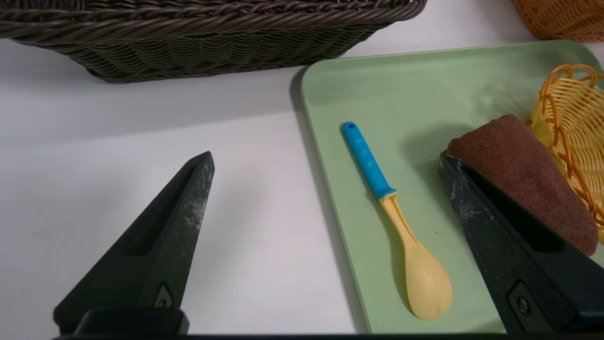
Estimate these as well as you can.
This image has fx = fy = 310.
Q1. How far does the rolled brown towel at (518, 174) lie from the point of view of this shot?
A1. 23.4 cm.

Q2. Can you see whether the surface at (79, 41) or the surface at (230, 118) is farther from the camera?
A2. The surface at (230, 118).

Q3. What's the spatial distance between the rolled brown towel at (518, 174) and the blue handle at (370, 162)?
A3. 11.4 cm.

Q4. Which one is deeper in the image, the surface at (403, 315) or the surface at (351, 81)?
A4. The surface at (351, 81).

Q5. Can you tell how far the blue handle at (370, 162) is from the camera?
A5. 26.7 cm.

Q6. Could you estimate how far the surface at (155, 83) is from the camera?
A6. 27.1 cm.

